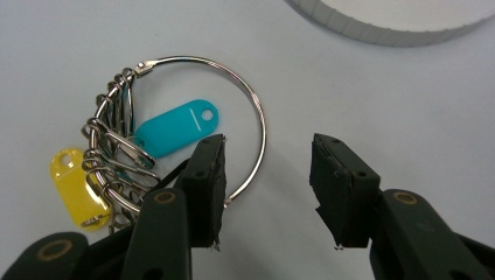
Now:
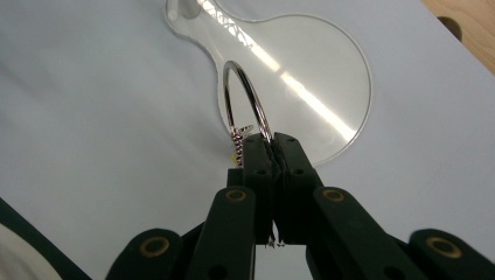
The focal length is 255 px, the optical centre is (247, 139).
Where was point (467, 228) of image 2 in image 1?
out of view
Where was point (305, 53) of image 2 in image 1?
out of view
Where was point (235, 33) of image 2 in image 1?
out of view
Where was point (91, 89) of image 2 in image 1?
out of view
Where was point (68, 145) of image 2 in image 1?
out of view
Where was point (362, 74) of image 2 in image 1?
out of view
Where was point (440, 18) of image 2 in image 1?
out of view
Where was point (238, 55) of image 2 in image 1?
out of view
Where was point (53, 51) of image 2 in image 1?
out of view
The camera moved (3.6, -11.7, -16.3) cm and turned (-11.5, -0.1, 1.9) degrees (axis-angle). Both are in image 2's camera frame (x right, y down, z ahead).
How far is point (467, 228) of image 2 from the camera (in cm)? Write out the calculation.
Match in image 1: out of view, so can't triangulate
Depth by eye ≈ 30.3 cm
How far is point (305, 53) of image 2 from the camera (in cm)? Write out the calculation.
Match in image 1: out of view, so can't triangulate
Depth by eye ≈ 27.6 cm
